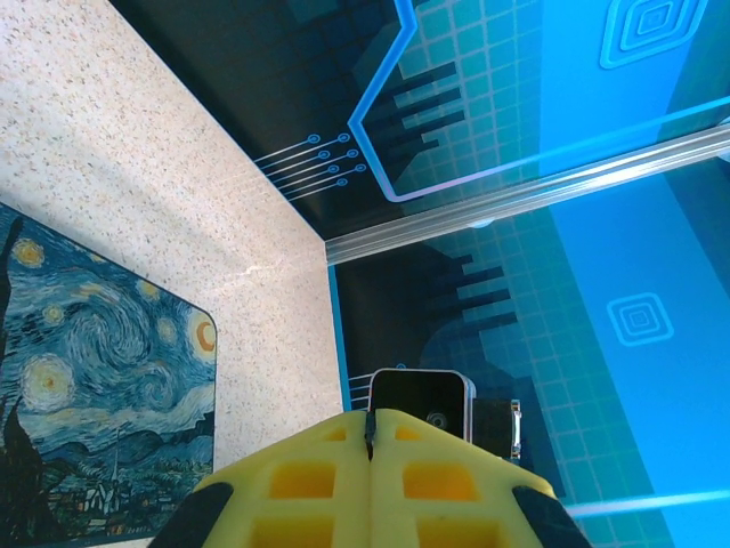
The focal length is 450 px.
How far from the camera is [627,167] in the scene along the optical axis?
0.752 metres

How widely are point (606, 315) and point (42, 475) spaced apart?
0.729 m

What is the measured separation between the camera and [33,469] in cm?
16.6

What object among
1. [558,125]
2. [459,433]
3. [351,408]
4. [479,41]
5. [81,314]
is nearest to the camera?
[459,433]

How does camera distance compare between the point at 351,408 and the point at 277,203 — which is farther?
the point at 351,408

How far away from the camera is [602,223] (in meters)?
0.751

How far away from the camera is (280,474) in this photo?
0.229 ft

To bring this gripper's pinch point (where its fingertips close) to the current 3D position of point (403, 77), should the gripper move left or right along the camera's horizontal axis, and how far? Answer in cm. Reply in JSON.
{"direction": "right", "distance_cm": 4.7}

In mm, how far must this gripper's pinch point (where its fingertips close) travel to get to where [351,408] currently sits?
709

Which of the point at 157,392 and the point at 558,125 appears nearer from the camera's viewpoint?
the point at 157,392

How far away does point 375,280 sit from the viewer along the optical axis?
85.2cm

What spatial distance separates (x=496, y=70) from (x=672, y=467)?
22.83 inches

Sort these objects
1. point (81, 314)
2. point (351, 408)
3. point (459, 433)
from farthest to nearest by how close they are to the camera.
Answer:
point (351, 408) > point (81, 314) > point (459, 433)

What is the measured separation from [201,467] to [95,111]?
11.26 inches

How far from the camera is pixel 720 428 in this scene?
594mm

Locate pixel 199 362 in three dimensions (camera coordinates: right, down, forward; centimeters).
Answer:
(-10.3, 5.5, 27.5)

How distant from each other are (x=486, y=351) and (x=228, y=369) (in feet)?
1.479

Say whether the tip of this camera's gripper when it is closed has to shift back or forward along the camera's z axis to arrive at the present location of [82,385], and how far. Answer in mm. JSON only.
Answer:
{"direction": "forward", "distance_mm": 101}

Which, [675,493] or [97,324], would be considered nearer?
[97,324]

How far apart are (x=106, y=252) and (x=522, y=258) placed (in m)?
0.648

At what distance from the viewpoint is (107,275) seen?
8.80 inches

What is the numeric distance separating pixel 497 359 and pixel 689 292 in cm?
30.3

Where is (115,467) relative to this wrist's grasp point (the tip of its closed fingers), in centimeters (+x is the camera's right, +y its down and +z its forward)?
(-11.4, 5.4, 10.6)

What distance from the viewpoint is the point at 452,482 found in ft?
0.231

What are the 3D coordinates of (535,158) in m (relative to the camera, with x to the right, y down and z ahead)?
(0.286, -0.193, 0.742)

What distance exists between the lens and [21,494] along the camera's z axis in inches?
6.30

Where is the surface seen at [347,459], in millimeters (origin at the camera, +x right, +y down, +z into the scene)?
(-3, 29, 70)
